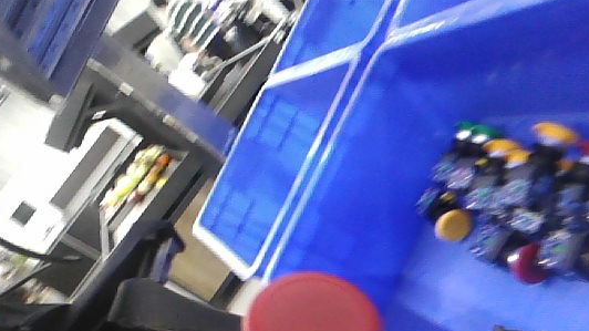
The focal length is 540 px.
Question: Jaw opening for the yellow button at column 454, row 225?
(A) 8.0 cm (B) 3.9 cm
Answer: (B)

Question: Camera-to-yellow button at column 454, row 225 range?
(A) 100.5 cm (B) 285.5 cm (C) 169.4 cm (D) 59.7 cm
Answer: (D)

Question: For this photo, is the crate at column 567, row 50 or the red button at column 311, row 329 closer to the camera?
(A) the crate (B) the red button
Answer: (B)

